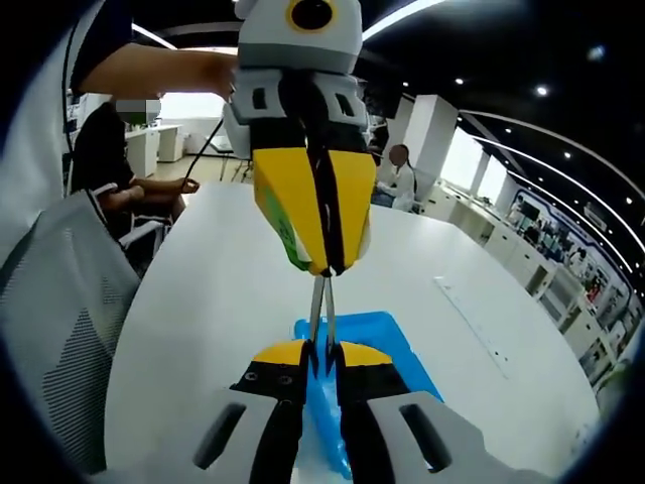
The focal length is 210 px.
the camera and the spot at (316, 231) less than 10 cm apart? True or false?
true
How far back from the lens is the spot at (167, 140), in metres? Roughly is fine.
The depth is 2.66 m.
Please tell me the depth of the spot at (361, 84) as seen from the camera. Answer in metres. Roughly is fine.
Close to 1.51 m.
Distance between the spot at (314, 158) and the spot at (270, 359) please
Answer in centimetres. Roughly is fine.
It's about 9 cm.
